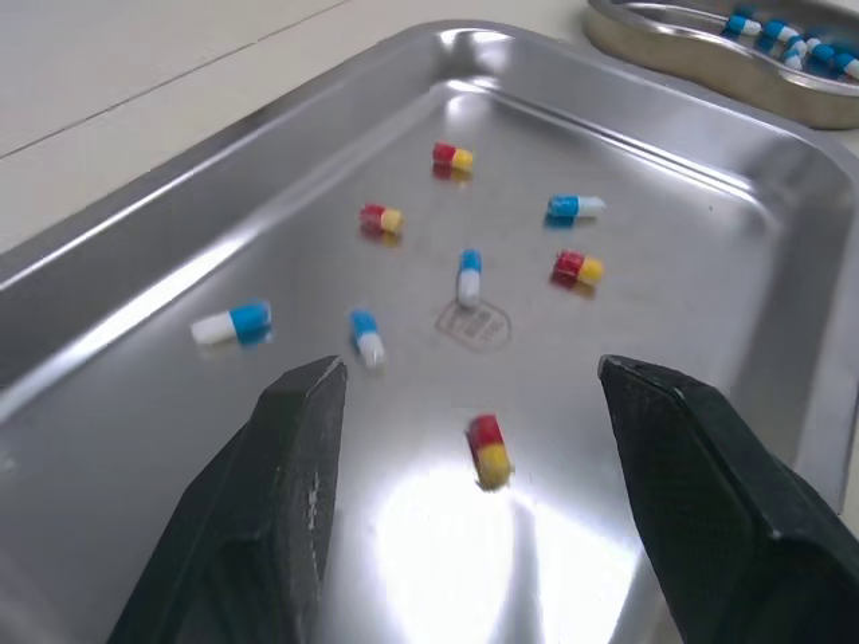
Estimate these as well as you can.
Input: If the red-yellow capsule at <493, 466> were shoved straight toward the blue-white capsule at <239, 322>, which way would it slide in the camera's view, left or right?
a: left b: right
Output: a: left
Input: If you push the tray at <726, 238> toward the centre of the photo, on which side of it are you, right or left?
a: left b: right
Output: b: right
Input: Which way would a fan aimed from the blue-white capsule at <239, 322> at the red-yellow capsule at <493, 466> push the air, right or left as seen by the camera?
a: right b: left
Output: a: right
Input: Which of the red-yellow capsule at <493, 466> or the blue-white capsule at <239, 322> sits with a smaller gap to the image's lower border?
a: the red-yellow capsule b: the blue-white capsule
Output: a: the red-yellow capsule
